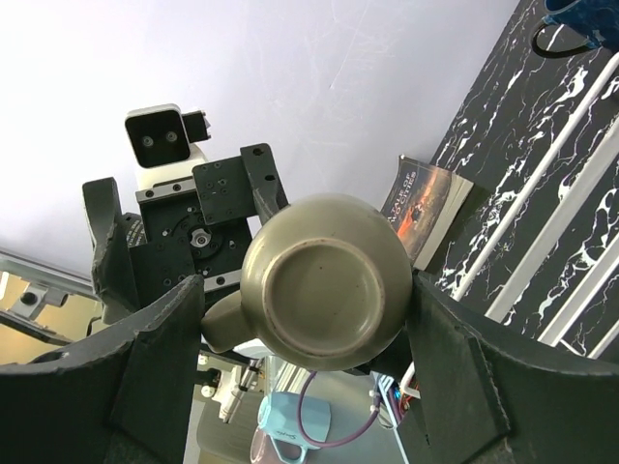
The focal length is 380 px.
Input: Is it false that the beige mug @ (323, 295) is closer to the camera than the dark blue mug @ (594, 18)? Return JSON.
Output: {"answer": "no"}
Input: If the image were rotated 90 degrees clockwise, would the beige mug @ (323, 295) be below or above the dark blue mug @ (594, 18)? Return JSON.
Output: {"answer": "above"}
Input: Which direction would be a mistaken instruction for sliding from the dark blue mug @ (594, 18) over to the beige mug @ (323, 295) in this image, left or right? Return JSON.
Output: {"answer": "right"}
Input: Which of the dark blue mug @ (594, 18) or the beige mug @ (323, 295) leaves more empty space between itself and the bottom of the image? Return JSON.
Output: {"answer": "the dark blue mug"}
